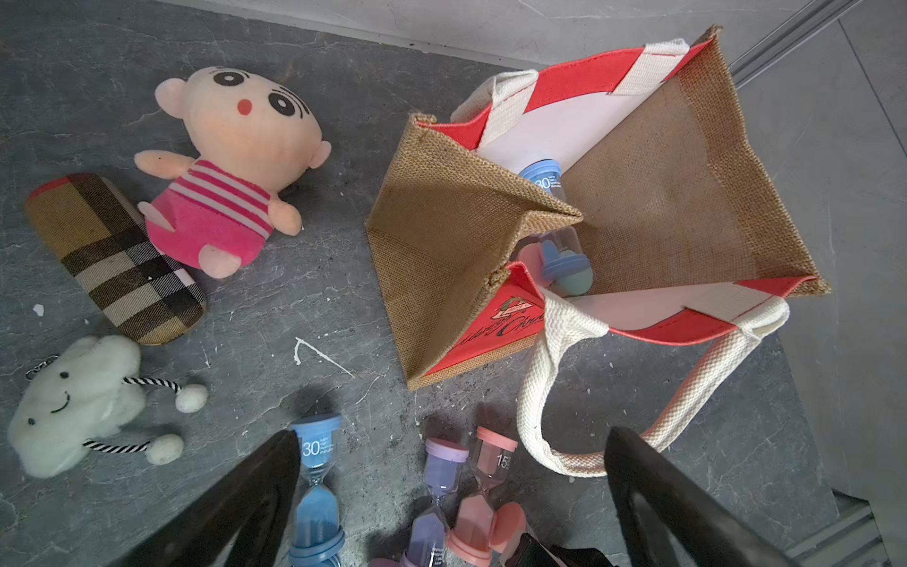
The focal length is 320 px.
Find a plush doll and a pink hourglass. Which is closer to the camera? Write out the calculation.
Plush doll: pixel (235, 147), depth ≈ 26.9 cm
Pink hourglass: pixel (510, 522), depth ≈ 30.6 cm
Comparison: 26.9 < 30.6
Closer: plush doll
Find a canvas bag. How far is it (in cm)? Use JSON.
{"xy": [663, 196], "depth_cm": 27.6}
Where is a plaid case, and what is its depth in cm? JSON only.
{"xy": [117, 259], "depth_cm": 26.3}
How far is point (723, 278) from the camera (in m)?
0.246
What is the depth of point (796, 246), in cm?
20.2
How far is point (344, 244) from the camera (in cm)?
35.8
